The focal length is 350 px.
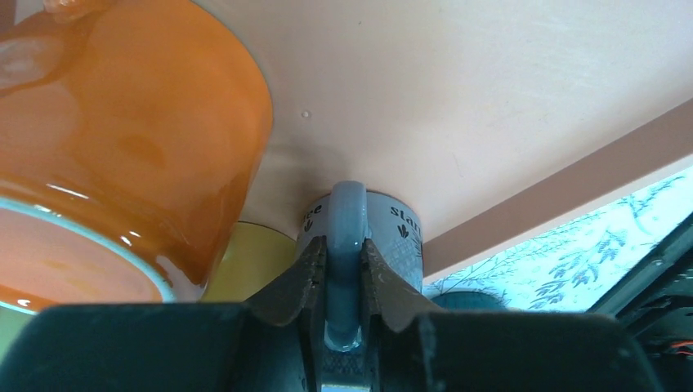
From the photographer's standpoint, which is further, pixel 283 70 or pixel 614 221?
pixel 614 221

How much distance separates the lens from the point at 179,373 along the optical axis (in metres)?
0.031

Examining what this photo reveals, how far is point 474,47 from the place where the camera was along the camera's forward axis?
124 mm

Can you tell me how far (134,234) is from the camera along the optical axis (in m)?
0.078

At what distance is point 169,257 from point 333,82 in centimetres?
8.9

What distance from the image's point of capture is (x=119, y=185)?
0.250 feet

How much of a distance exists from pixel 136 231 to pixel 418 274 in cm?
12.6

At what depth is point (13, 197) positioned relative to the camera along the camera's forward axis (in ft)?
0.221

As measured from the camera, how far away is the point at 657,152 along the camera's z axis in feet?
0.434

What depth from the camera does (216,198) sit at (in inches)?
3.96

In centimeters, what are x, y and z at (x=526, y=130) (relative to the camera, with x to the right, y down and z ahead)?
(7.5, -2.9, 14.6)

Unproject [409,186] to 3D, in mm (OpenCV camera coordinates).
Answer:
(30, -7, 176)

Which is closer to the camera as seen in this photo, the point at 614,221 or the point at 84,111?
the point at 84,111

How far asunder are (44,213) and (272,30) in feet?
0.302

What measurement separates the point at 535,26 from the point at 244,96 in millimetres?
103

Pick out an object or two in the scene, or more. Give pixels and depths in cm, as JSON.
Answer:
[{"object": "orange mug", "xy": [123, 147], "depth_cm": 8.0}]

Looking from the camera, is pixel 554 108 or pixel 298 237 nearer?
pixel 554 108

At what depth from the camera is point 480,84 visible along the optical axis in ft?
0.440
